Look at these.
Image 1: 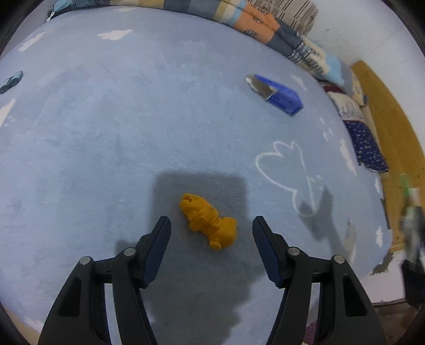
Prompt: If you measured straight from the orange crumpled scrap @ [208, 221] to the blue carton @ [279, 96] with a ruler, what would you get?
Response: 25 cm

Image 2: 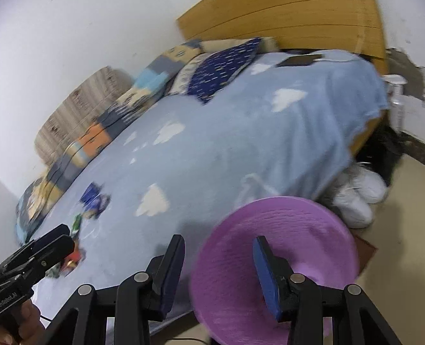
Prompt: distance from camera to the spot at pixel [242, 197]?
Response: 32 cm

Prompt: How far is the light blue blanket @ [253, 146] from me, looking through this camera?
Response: 37 cm

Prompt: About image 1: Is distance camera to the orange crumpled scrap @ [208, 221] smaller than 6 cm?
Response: no

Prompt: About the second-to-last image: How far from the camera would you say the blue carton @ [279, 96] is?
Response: 24 cm

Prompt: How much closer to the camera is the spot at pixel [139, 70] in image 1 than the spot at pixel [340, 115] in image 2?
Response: 15 cm

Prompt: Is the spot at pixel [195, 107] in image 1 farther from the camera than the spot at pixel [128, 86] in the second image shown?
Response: no

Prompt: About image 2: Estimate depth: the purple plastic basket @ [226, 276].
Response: 27 cm

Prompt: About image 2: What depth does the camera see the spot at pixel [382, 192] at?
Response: 42 cm

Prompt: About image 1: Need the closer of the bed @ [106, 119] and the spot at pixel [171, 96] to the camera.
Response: the bed @ [106, 119]

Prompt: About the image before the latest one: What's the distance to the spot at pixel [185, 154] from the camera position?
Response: 16 cm

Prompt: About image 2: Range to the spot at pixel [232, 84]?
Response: 63 cm

